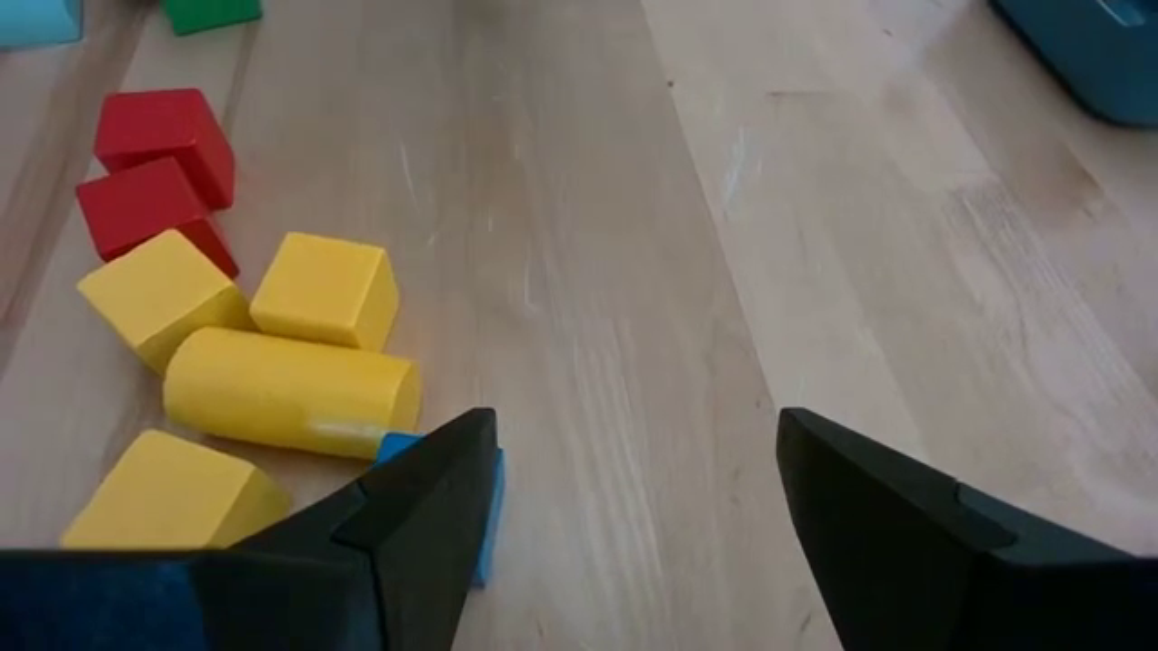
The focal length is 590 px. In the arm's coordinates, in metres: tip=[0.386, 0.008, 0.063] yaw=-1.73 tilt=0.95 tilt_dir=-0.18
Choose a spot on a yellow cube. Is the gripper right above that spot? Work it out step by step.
Yellow cube: pixel (328, 292)
Spot straight below the gripper: (612, 528)
Gap right in the image ≈ -0.082 m
Gap up in the image ≈ 0.055 m
Image right, in the arm's axes = (cos(yaw), sin(yaw)) = (cos(-1.73), sin(-1.73)) = (-0.159, -0.987)
Image up, in the arm's axes = (-sin(yaw), cos(yaw)) = (0.987, -0.159)
Move = gap right × image right + gap up × image up = -0.082 × (-0.159, -0.987) + 0.055 × (0.987, -0.159) = (0.067, 0.072) m
Goal = tip + move = (0.386, 0.008) + (0.067, 0.072) = (0.453, 0.080) m
Distance to move = √(0.067² + 0.072²) = 0.098 m
Lined up (within 0.02 m)? 0.098 ≥ 0.02, so no
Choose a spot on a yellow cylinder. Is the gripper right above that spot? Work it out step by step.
Yellow cylinder: pixel (279, 391)
Spot straight below the gripper: (612, 528)
Gap right in the image ≈ -0.089 m
Gap up in the image ≈ 0.025 m
Image right, in the arm's axes = (cos(yaw), sin(yaw)) = (cos(-1.73), sin(-1.73)) = (-0.159, -0.987)
Image up, in the arm's axes = (-sin(yaw), cos(yaw)) = (0.987, -0.159)
Move = gap right × image right + gap up × image up = -0.089 × (-0.159, -0.987) + 0.025 × (0.987, -0.159) = (0.039, 0.084) m
Goal = tip + move = (0.386, 0.008) + (0.039, 0.084) = (0.425, 0.092) m
Distance to move = √(0.039² + 0.084²) = 0.093 m
Lined up (within 0.02 m)? 0.093 ≥ 0.02, so no
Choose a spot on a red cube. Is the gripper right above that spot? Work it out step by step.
Red cube: pixel (158, 123)
Spot straight below the gripper: (612, 528)
Gap right in the image ≈ -0.151 m
Gap up in the image ≈ 0.116 m
Image right, in the arm's axes = (cos(yaw), sin(yaw)) = (cos(-1.73), sin(-1.73)) = (-0.159, -0.987)
Image up, in the arm's axes = (-sin(yaw), cos(yaw)) = (0.987, -0.159)
Move = gap right × image right + gap up × image up = -0.151 × (-0.159, -0.987) + 0.116 × (0.987, -0.159) = (0.139, 0.131) m
Goal = tip + move = (0.386, 0.008) + (0.139, 0.131) = (0.525, 0.139) m
Distance to move = √(0.139² + 0.131²) = 0.191 m
Lined up (within 0.02 m)? 0.191 ≥ 0.02, so no
